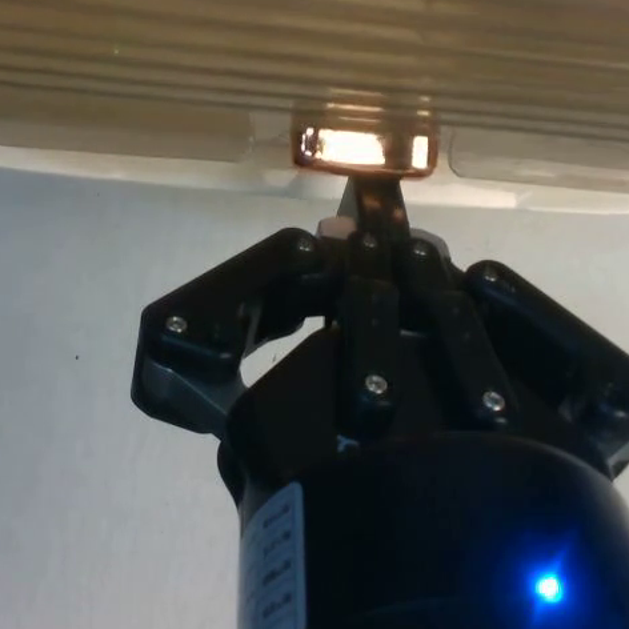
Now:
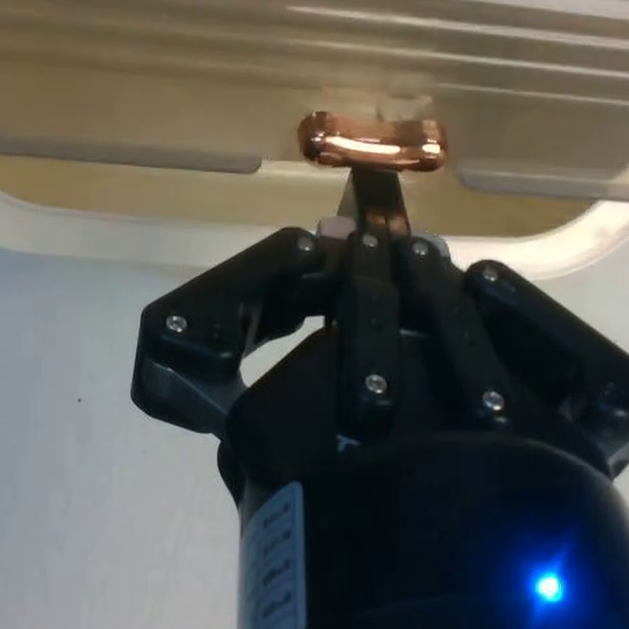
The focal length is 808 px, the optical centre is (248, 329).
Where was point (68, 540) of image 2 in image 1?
[65, 507]
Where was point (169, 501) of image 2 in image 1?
[173, 467]
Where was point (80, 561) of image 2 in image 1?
[78, 529]
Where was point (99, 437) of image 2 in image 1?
[97, 399]
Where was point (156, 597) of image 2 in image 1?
[159, 566]
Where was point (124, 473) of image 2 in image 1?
[125, 438]
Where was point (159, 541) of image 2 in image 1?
[162, 508]
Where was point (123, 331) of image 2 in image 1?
[123, 285]
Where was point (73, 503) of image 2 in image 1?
[70, 468]
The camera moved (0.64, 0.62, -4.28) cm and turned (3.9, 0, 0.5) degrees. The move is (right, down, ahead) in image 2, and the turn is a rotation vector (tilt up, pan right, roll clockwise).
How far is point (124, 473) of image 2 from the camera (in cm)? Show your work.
Match in image 1: (125, 438)
Lens distortion: small
Without the rotation = (125, 438) rotated by (-3.9, 0, -0.5) degrees = (125, 496)
Disparity in y = 496 - 473 = 23 px
Pixels from centre = 496 - 329 = 167 px
Depth = (focal length * move down - pixels from centre * move ahead) / disparity = (808 * 0.62 - 167 * (-4.28)) / 23 = (500.96 - (-714.76)) / 23 = 1215.72 / 23 = 52.9 cm
